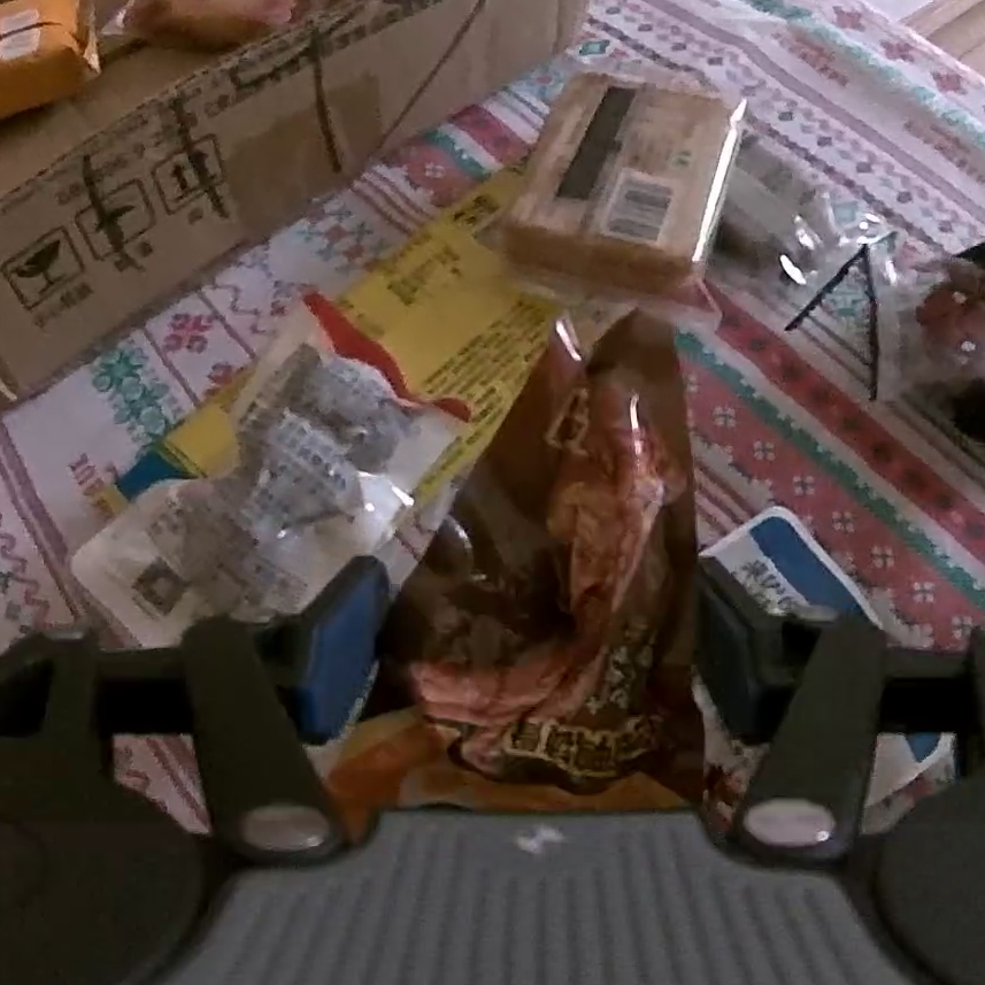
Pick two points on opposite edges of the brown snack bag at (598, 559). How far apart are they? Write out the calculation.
Physical size ≈ 4.9 cm
Edge pixels: (420, 564), (697, 557)
Apparent size = √((697 − 420)² + (564 − 557)²) = 277 px
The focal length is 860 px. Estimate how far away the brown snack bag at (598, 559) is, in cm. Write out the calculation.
Distance = focal length × physical size ÷ apparent size = 860 × 4.9 ÷ 277 = 15.2 cm
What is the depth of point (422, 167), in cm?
28.8
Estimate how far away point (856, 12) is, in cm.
36.3
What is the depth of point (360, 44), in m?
0.23
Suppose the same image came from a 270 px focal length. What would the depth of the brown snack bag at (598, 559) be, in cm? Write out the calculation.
Distance = focal length × physical size ÷ apparent size = 270 × 4.9 ÷ 277 = 4.8 cm
